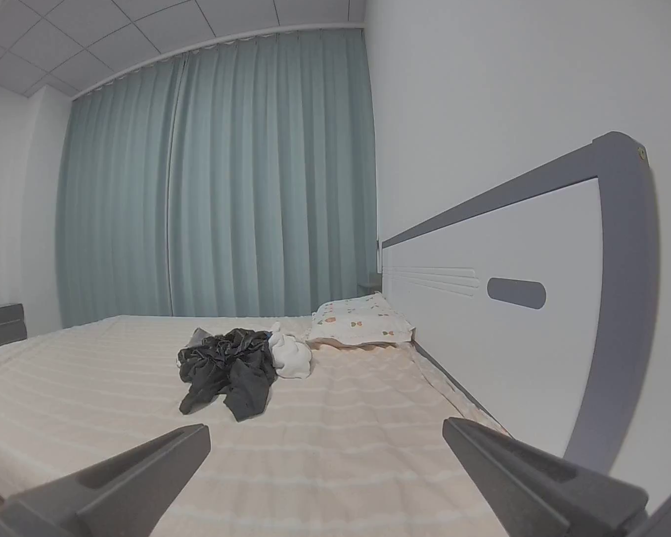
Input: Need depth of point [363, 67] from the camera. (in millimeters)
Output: ~1897 millimeters
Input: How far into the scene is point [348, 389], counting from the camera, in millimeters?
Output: ~607 millimeters
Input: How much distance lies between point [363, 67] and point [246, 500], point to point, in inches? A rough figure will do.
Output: ~104 inches
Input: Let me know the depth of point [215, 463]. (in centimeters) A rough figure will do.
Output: ~32 centimeters
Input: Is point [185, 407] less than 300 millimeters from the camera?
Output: no
